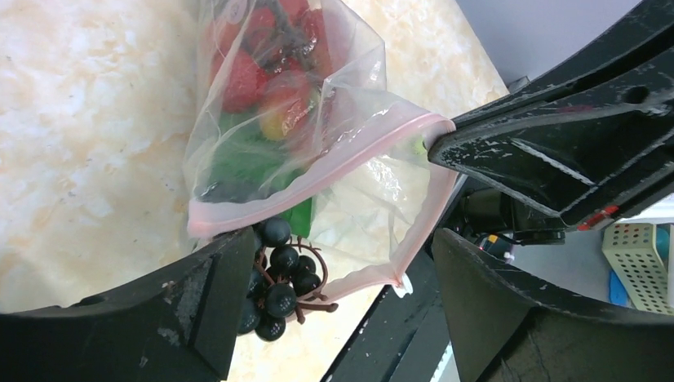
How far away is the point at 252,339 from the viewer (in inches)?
12.13

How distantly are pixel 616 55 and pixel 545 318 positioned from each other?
13.9cm

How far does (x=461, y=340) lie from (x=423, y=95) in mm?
413

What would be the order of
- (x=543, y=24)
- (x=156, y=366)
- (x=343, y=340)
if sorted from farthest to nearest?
1. (x=543, y=24)
2. (x=343, y=340)
3. (x=156, y=366)

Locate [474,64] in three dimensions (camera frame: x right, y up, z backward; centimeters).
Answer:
(21.8, 20.1, -55.4)

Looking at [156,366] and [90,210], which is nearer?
[156,366]

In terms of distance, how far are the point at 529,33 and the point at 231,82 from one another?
55.7 cm

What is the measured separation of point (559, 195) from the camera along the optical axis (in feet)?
0.572

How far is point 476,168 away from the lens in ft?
0.547

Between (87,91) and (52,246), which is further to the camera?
(87,91)

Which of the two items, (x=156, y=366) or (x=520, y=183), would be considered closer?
(x=156, y=366)

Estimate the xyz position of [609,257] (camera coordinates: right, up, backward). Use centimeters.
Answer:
(52.9, -12.9, -67.1)

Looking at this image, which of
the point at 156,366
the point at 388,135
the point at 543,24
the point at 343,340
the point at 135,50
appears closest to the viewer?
the point at 156,366

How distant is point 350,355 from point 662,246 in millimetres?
626

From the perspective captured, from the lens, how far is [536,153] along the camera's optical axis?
0.523 feet

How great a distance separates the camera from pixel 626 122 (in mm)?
151

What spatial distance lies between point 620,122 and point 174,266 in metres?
0.186

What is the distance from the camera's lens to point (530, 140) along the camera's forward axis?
158 mm

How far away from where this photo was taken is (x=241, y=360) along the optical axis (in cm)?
30.2

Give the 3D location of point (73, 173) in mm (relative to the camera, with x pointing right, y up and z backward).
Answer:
(-192, 13, -257)

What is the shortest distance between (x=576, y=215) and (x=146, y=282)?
0.186 meters

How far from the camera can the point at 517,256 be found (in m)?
0.539

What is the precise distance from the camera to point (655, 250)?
1.964 feet
